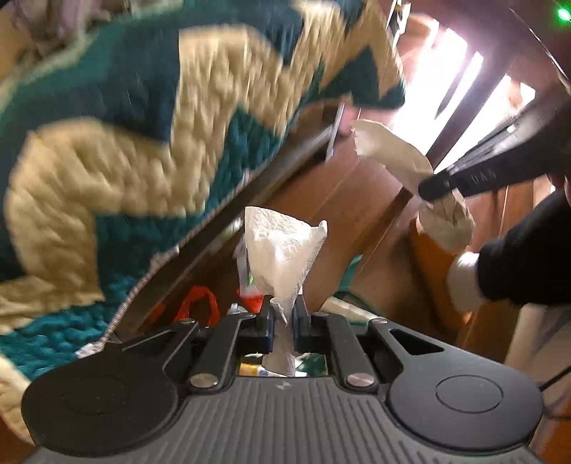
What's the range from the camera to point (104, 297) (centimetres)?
That's 21.9 centimetres.
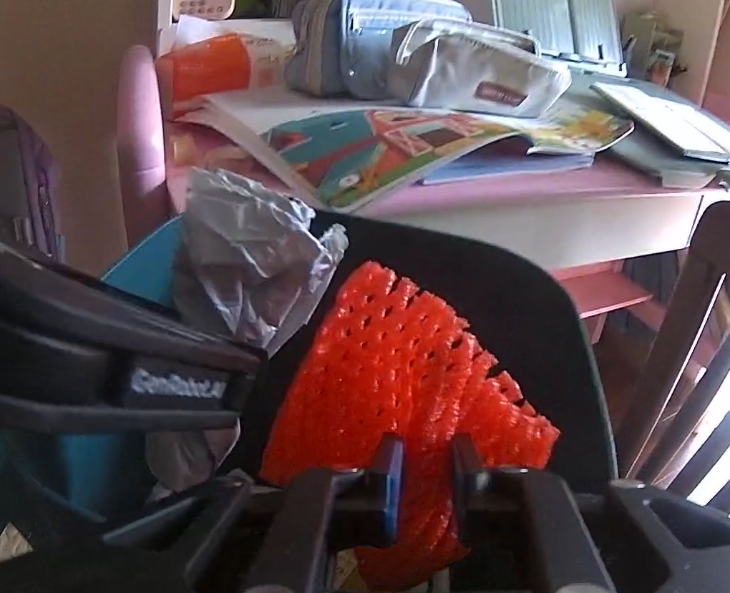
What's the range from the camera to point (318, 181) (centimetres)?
That's 34.1 centimetres.
